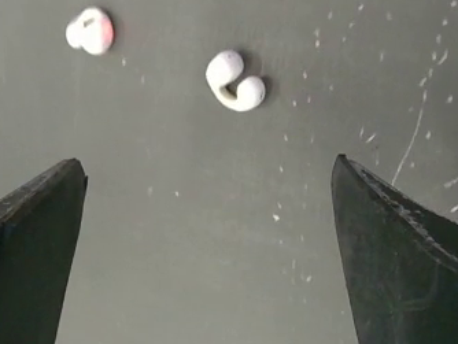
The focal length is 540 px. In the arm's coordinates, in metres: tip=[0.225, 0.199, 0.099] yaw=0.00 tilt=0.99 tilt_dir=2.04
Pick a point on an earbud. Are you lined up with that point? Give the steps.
Earbud: at (226, 67)
Going straight down, the gripper lands at: (329, 140)
Gap right in the picture: about -0.042 m
Gap up in the picture: about 0.030 m
Picture right, in the arm's axes = (cos(yaw), sin(yaw)) = (cos(0.00), sin(0.00)) = (1.000, 0.000)
Picture up, in the arm's axes = (-sin(yaw), cos(yaw)) = (0.000, 1.000)
Move = gap right * picture right + gap up * picture up = -0.042 * (1.000, 0.000) + 0.030 * (0.000, 1.000) = (-0.042, 0.030) m
New position = tip + move = (0.225, 0.199) + (-0.042, 0.030) = (0.183, 0.229) m
Length of the move = sqrt((-0.042)^2 + 0.030^2) = 0.052 m
Lined up (within 0.02 m)? 0.052 >= 0.02, so no
